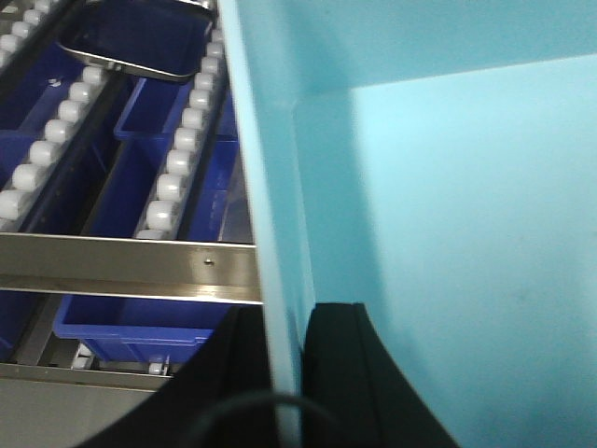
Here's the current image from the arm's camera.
what depth is the point at x=221, y=340 at -> From the lens, the point at x=221, y=340 is about 89 mm away.
How far does the camera sit from the rollers at x=178, y=178? -> The distance between the camera and the rollers at x=178, y=178 comes out to 459 mm.
What's the as-the-crow-flies distance from the rollers at x=178, y=178 to the point at x=517, y=118? -> The straight-line distance between the rollers at x=178, y=178 and the point at x=517, y=118 is 336 mm.
what is distance of the point at x=136, y=73 to the camera -> Seen from the camera, the point at x=136, y=73 lies at a depth of 513 mm.
Along the viewing direction, how far away is the point at x=158, y=234? -> From the lens, the point at x=158, y=234 is about 405 mm away.
Can you tell how far the point at x=432, y=303 is from the camera? -> In this image, the depth of the point at x=432, y=303 is roughly 175 mm.
How far does the point at x=517, y=118 lie from the point of view of this shot? -> The distance between the camera and the point at x=517, y=118 comes out to 188 mm.
